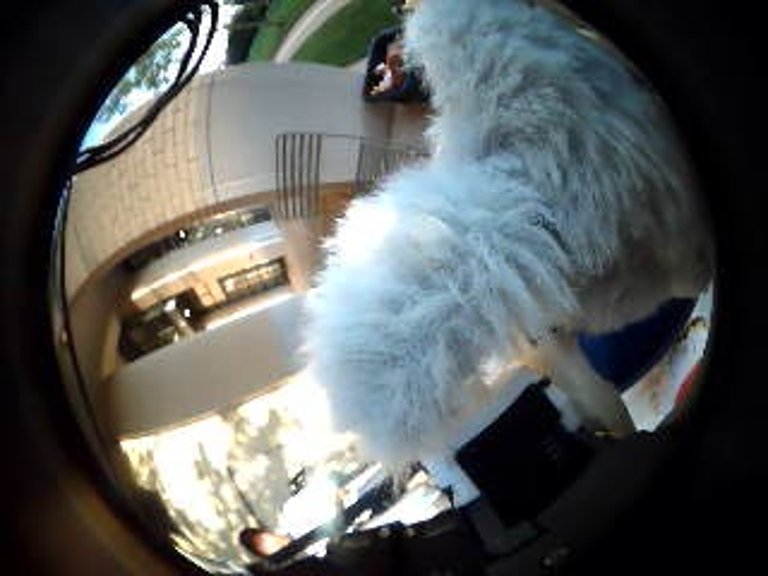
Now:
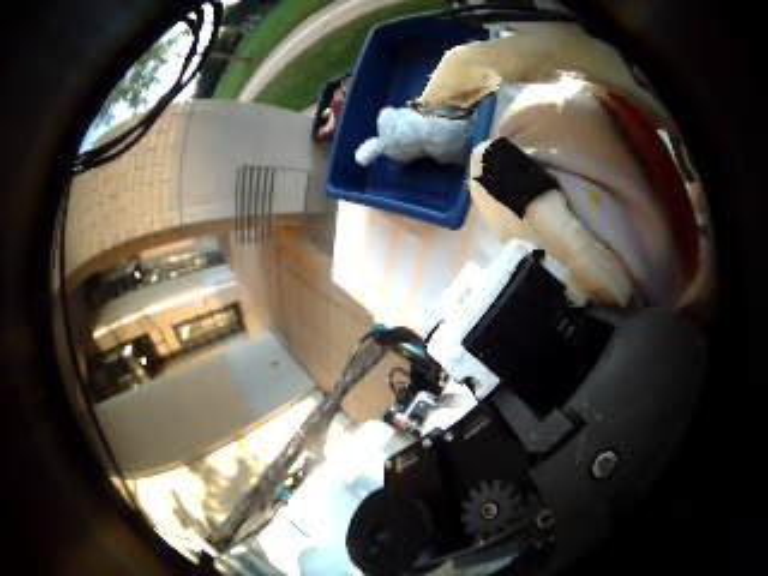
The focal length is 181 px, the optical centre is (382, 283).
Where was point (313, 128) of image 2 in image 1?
[364, 87]
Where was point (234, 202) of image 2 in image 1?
[274, 174]
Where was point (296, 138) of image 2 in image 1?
[344, 99]
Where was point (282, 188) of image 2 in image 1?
[330, 155]
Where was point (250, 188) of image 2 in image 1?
[293, 157]
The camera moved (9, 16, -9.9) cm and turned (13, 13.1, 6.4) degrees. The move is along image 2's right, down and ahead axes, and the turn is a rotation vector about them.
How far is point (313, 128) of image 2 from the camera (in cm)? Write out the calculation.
In image 1: (364, 87)
Lens distortion: too large to triangulate
Depth by eye: about 106.1 cm
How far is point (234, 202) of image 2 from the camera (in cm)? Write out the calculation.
In image 1: (274, 174)
Lens distortion: too large to triangulate
Depth by eye: about 91.0 cm
